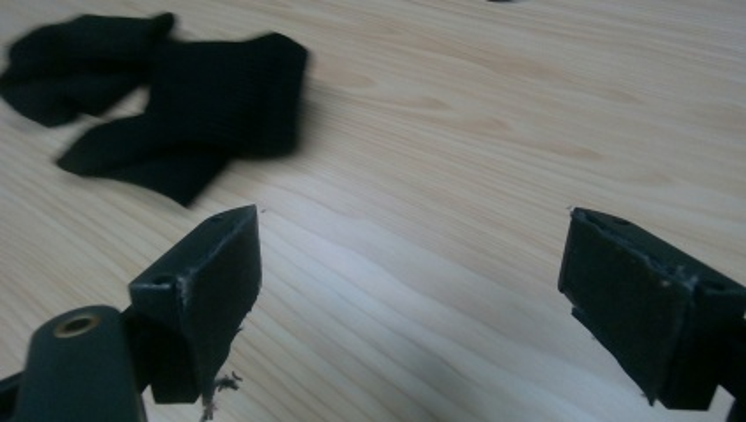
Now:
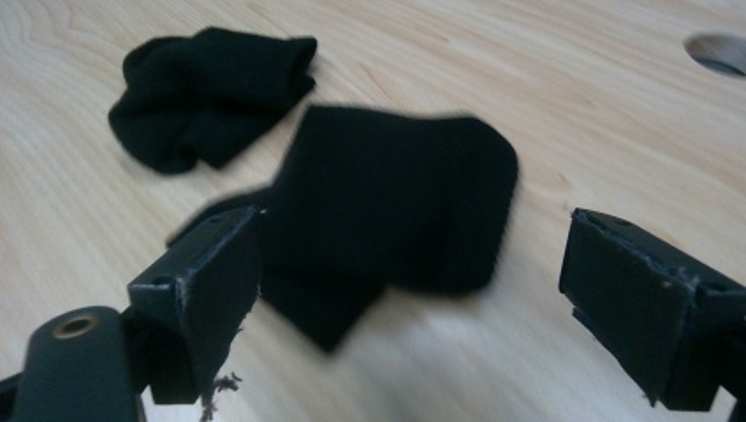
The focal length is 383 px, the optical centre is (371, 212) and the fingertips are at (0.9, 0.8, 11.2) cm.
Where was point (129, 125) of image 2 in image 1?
[18, 92]
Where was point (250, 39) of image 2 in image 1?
[118, 20]
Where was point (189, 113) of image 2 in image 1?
[68, 76]
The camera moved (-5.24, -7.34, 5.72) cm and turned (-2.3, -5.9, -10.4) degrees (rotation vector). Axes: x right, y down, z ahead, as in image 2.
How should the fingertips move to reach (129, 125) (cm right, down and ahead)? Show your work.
Match in image 1: (18, 92)
Lens distortion: small
With the camera's turn undone = (18, 92) rotated by (2.3, 5.9, 10.4) degrees = (106, 31)
Shift in y = 31 - 125 = -94 px
Pixels from centre = 31 - 212 = -181 px
Depth = (focal length · move down - pixels from centre · move ahead) / shift = (383 · (-7.34) - (-181) · 5.72) / (-94) = (-2811.22 - (-1035.32)) / (-94) = -1775.9 / (-94) = 18.9 cm
Right of the camera = (x - centre x) · depth / focal length = (129 - 371) · 18.9 / 383 = -11.9 cm
Down from the camera = (y - centre y) · depth / focal length = (125 - 212) · 18.9 / 383 = -4.3 cm
Offset = (right, down, depth) - fingertips = (-11.9, -4.3, 18.9) - (0.9, 0.8, 11.2) = (-12.8, -5.1, 7.7) cm
Between the fingers? no
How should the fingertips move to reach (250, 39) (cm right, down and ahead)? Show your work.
Match in image 1: (118, 20)
Lens distortion: small
With the camera's turn undone = (118, 20) rotated by (2.3, 5.9, 10.4) degrees = (204, -26)
Shift in y = -26 - 39 = -65 px
Pixels from centre = -26 - 212 = -238 px
Depth = (focal length · move down - pixels from centre · move ahead) / shift = (383 · (-7.34) - (-238) · 5.72) / (-65) = (-2811.22 - (-1361.36)) / (-65) = -1449.86 / (-65) = 22.3 cm
Right of the camera = (x - centre x) · depth / focal length = (250 - 371) · 22.3 / 383 = -7.0 cm
Down from the camera = (y - centre y) · depth / focal length = (39 - 212) · 22.3 / 383 = -10.1 cm
Offset = (right, down, depth) - fingertips = (-7.0, -10.1, 22.3) - (0.9, 0.8, 11.2) = (-7.9, -10.9, 11.1) cm
Between the fingers? no
